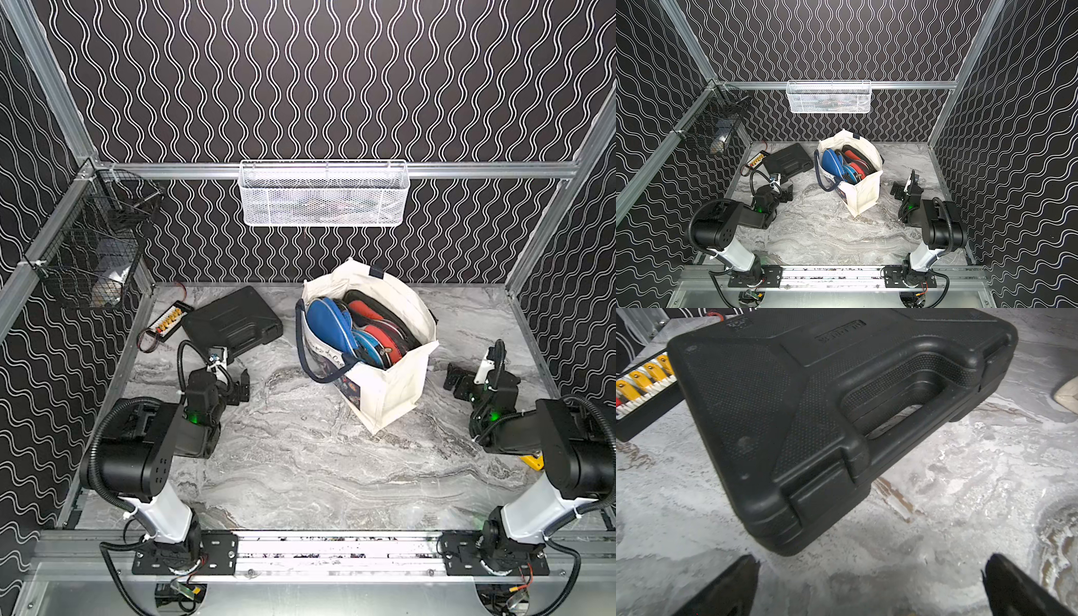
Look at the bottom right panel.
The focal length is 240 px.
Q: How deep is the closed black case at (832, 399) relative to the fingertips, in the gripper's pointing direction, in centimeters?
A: About 7.4 centimeters.
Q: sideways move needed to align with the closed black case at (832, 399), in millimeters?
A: Roughly 25 millimeters to the left.
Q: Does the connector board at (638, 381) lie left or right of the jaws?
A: I'm going with left.
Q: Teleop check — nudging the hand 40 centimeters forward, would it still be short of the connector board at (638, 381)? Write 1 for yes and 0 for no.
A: 0
